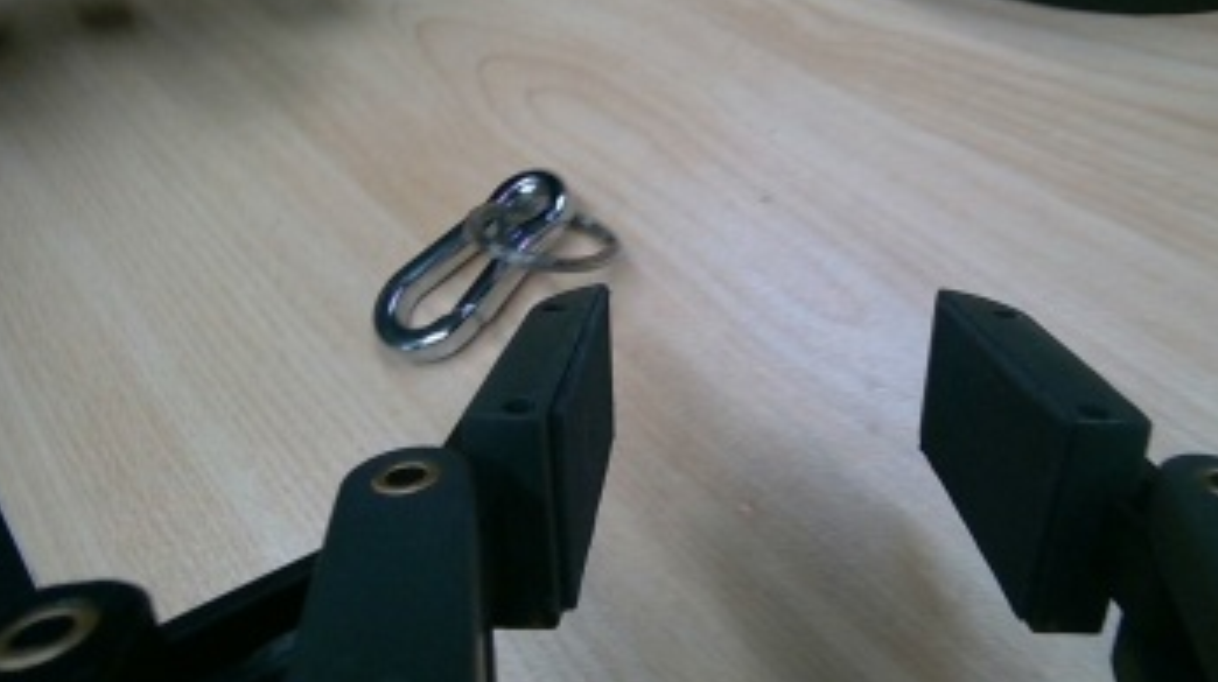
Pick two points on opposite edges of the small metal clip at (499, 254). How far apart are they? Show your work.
Actual size ≈ 4.6 cm
Edge pixels: (375, 328), (573, 211)
Size in the image = √((573 - 375)² + (328 - 211)²) = 230 px
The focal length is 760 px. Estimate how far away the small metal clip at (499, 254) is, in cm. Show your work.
Depth = focal length × actual size / size in the image = 760 × 4.6 / 230 = 15.2 cm
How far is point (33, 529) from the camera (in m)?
0.138
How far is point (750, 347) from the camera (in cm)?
14.0
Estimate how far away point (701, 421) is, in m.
0.133
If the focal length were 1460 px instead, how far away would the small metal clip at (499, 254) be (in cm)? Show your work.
Depth = focal length × actual size / size in the image = 1460 × 4.6 / 230 = 29.2 cm
